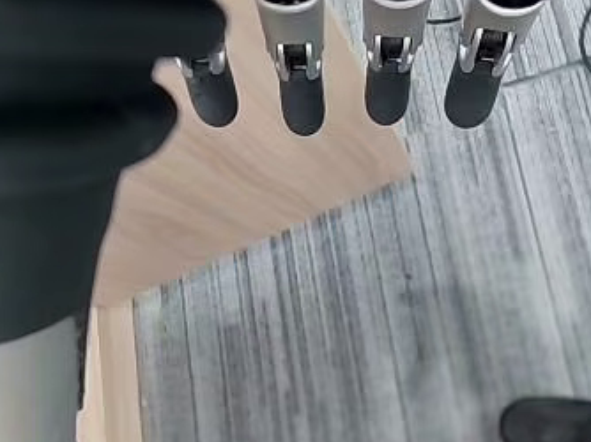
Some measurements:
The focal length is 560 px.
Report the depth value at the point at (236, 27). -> 329 mm from the camera.
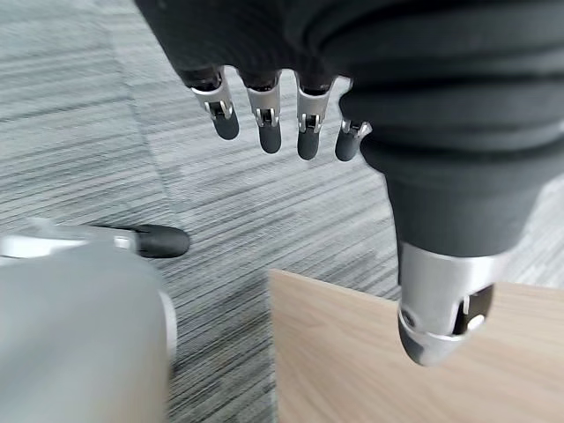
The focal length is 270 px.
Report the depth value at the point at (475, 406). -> 215 mm from the camera.
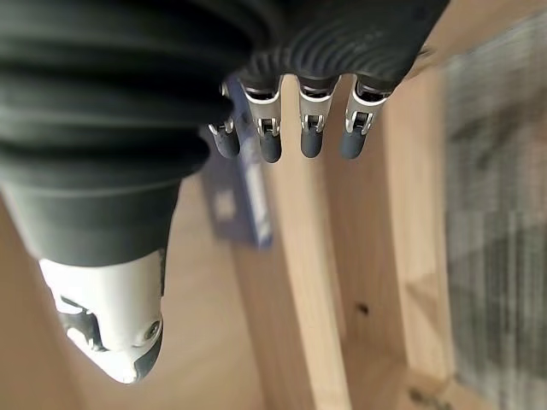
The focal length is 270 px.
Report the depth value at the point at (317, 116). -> 172 mm from the camera.
